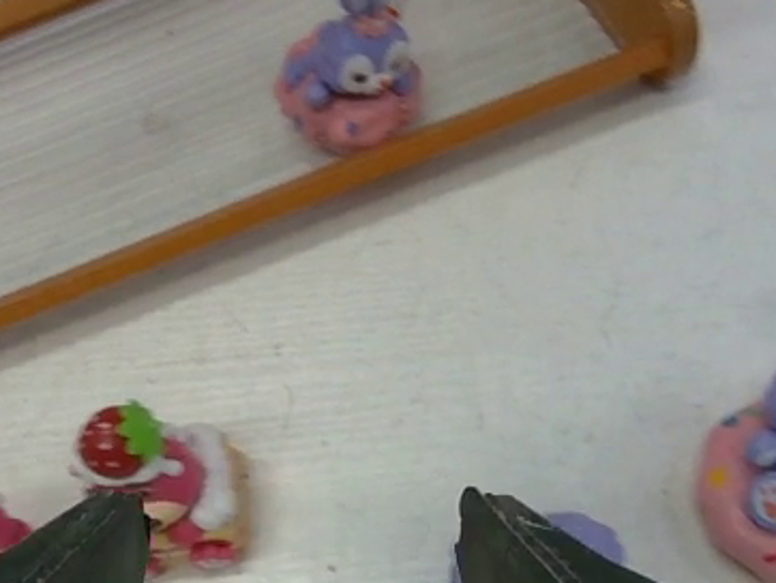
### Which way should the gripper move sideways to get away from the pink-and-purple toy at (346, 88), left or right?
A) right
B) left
B

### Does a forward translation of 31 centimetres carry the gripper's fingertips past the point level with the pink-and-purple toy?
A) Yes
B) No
A

